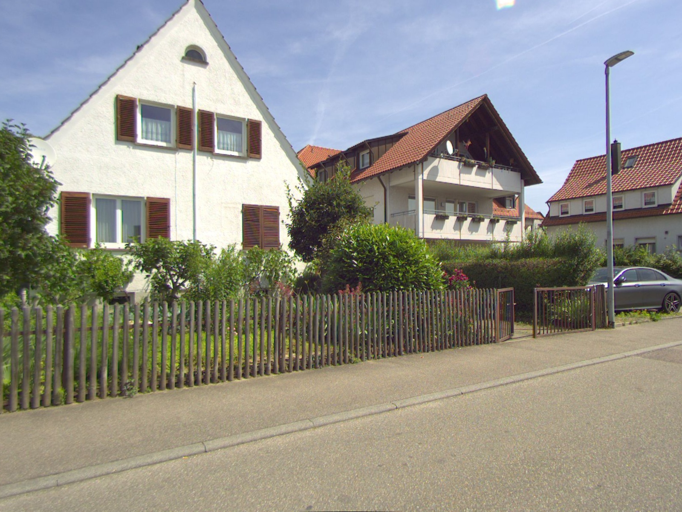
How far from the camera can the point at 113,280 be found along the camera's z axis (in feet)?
33.8

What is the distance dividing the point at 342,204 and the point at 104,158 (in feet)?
21.7

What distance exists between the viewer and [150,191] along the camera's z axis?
12.2 m

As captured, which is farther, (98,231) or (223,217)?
(223,217)

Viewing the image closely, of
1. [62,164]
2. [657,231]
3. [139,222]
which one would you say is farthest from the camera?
[657,231]

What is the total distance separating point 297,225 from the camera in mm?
11652

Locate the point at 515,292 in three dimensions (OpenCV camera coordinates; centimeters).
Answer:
(517, 106, 1228)

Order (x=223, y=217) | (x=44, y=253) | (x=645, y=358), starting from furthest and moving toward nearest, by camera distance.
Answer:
(x=223, y=217)
(x=645, y=358)
(x=44, y=253)

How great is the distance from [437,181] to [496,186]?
3799mm

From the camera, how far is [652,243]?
80.1 ft

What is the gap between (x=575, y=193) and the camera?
2829 cm

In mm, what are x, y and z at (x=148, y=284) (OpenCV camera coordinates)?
(-5509, 784, 12159)

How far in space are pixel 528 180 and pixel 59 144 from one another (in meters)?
22.6

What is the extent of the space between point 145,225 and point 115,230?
77 cm

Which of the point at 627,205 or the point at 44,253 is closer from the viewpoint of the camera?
the point at 44,253

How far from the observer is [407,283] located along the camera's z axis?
7.69m

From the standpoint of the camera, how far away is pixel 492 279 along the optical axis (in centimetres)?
1307

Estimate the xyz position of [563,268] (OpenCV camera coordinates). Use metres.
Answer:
(5.95, 0.32, 11.03)

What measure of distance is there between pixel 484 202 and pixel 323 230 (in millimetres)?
17334

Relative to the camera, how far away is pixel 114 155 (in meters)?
11.8

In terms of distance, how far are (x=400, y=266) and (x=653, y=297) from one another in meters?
10.0

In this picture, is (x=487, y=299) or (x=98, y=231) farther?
(x=98, y=231)

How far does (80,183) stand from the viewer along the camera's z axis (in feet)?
37.3
